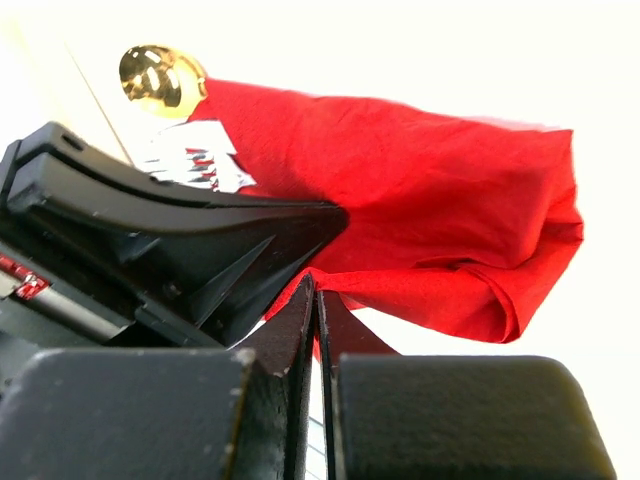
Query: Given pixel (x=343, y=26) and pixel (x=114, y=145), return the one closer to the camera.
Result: Closer: pixel (x=343, y=26)
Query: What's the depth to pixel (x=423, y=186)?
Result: Maybe 144 mm.
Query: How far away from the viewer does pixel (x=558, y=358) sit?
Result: Approximately 156 mm.
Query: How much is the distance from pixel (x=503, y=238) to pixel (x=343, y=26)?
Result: ~105 mm
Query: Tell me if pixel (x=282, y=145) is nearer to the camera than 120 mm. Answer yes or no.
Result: no
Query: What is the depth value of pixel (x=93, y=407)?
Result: It's roughly 31 mm from the lens.
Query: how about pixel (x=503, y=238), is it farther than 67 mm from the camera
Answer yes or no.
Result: yes
